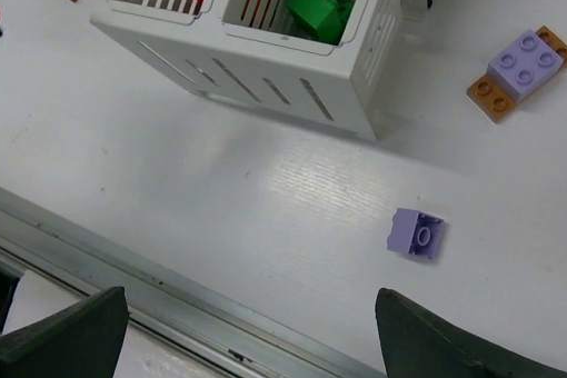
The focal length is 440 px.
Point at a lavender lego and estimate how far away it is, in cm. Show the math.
Position in the image: (527, 62)
Edges: (508, 48), (541, 84)
Size in pixels = √((541 − 508)² + (84 − 48)²) = 49 px
Actual size ≈ 3.3 cm
Depth = focal length × actual size / size in pixels = 440 × 3.3 / 49 = 29.6 cm
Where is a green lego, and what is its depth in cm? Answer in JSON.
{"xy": [319, 15], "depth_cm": 29.1}
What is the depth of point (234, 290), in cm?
38.5
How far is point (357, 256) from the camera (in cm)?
34.8
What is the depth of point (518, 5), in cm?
31.2
